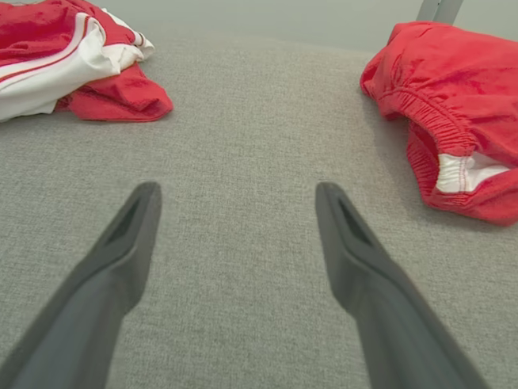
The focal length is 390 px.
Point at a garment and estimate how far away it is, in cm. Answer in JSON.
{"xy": [47, 56], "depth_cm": 28.3}
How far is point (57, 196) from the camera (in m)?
0.238
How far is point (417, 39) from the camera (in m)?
0.297
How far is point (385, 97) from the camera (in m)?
0.300
